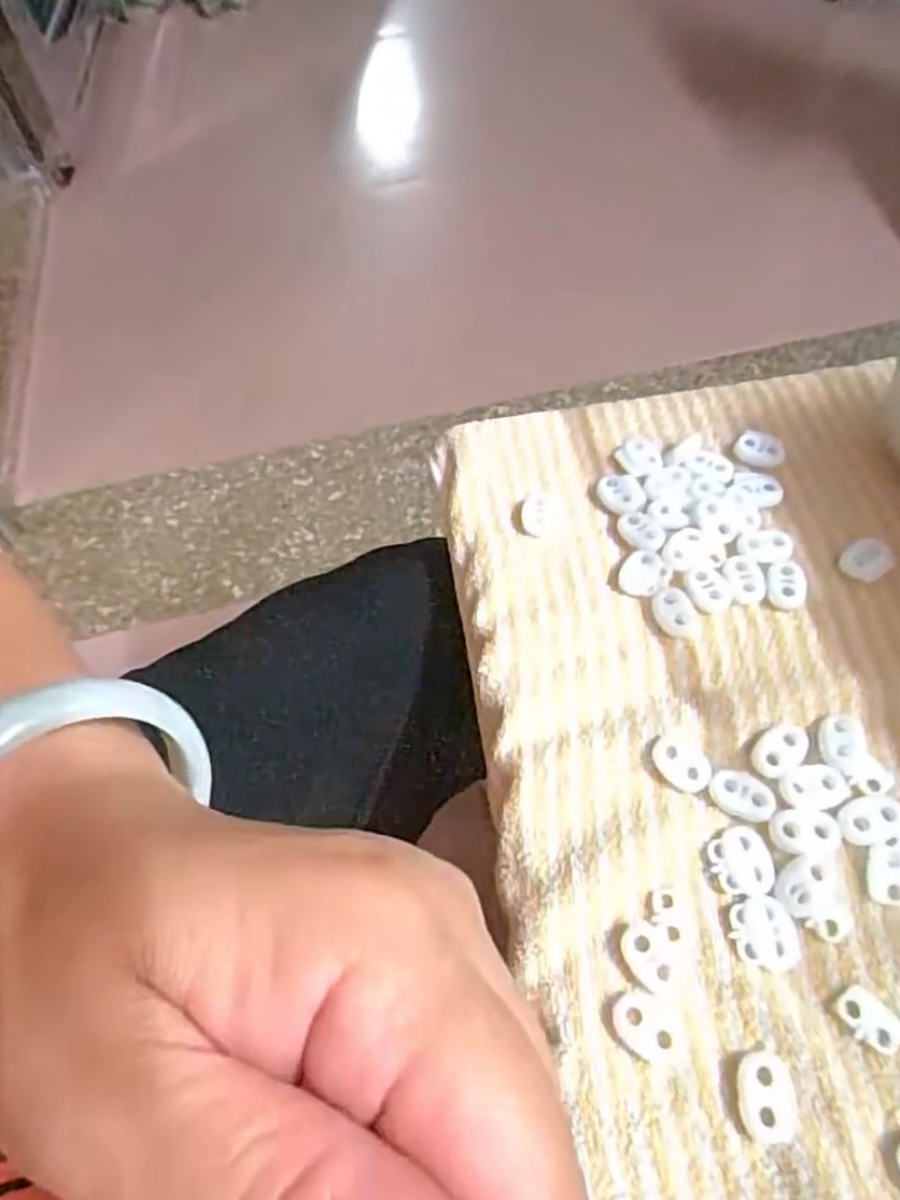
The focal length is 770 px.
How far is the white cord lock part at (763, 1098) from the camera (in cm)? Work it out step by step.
Endpoints: (760, 1050), (773, 1146)
True size: about 2.8 cm
Size in the image = sqrt((773 - 760)^2 + (1146 - 1050)^2) = 97 px
Depth = focal length * true size / size in the image = 770 * 2.8 / 97 = 22.2 cm
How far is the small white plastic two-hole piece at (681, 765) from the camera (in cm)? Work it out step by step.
Endpoints: (653, 765), (711, 765)
True size: about 2.1 cm
Size in the image = 711 - 653 = 58 px
Depth = focal length * true size / size in the image = 770 * 2.1 / 58 = 27.9 cm
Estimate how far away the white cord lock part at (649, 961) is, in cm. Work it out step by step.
Endpoints: (646, 921), (646, 989)
True size: about 2.2 cm
Size in the image = 989 - 921 = 68 px
Depth = focal length * true size / size in the image = 770 * 2.2 / 68 = 24.9 cm
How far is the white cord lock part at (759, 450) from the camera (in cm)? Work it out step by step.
Endpoints: (731, 452), (785, 452)
True size: about 2.5 cm
Size in the image = 785 - 731 = 54 px
Depth = focal length * true size / size in the image = 770 * 2.5 / 54 = 35.6 cm
